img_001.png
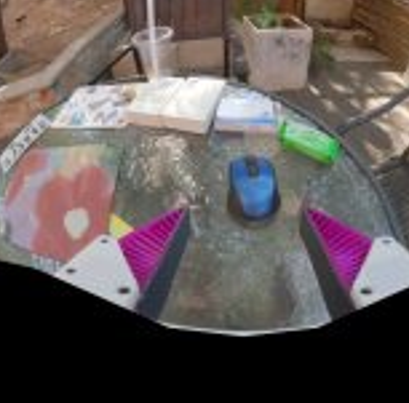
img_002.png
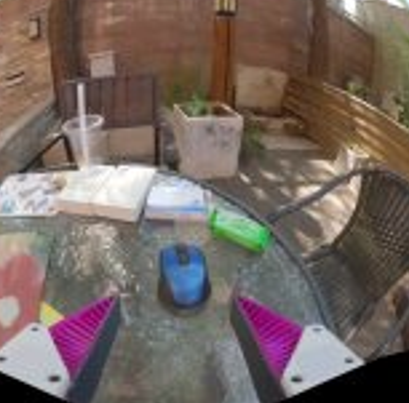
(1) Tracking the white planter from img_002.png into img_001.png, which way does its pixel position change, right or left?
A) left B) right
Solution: B) right
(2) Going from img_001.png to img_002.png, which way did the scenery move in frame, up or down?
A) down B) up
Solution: A) down
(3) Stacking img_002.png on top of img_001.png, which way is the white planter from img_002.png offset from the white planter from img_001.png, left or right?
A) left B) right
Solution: A) left
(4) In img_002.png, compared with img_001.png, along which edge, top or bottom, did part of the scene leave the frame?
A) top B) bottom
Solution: B) bottom
